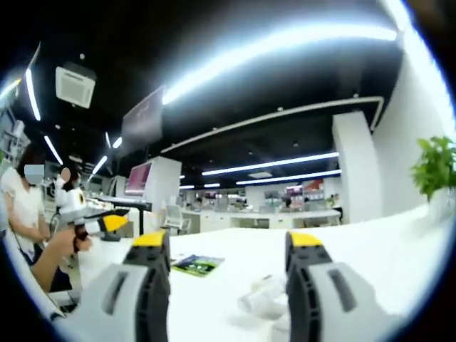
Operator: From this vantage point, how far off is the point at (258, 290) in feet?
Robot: 0.5 ft.
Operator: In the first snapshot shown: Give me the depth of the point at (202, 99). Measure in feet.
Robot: 8.5 ft.
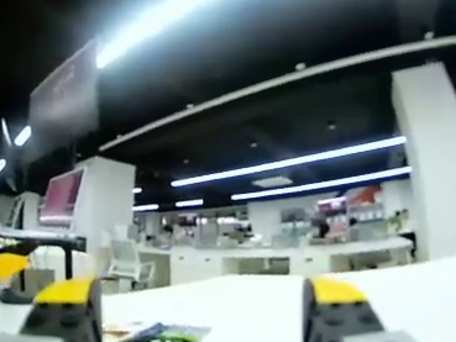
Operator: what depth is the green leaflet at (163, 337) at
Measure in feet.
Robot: 1.3 ft.
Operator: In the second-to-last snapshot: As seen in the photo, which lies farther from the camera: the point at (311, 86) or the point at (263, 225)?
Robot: The point at (263, 225).
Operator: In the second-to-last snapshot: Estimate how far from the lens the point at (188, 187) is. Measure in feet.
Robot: 17.9 ft.
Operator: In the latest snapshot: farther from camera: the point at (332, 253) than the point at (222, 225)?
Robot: No.
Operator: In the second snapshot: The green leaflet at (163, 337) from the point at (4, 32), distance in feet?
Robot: 9.6 ft.
